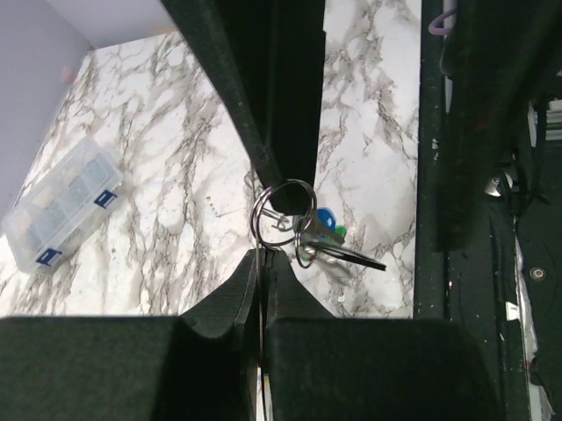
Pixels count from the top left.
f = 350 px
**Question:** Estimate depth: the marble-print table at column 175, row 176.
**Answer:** 524 mm

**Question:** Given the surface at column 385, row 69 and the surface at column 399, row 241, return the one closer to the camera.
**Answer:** the surface at column 399, row 241

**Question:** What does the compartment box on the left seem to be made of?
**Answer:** Clear plastic

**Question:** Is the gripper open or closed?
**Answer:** The gripper looks partly open, with a gap between its dark fingers.

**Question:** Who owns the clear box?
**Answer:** I can't tell from the photo who owns it.

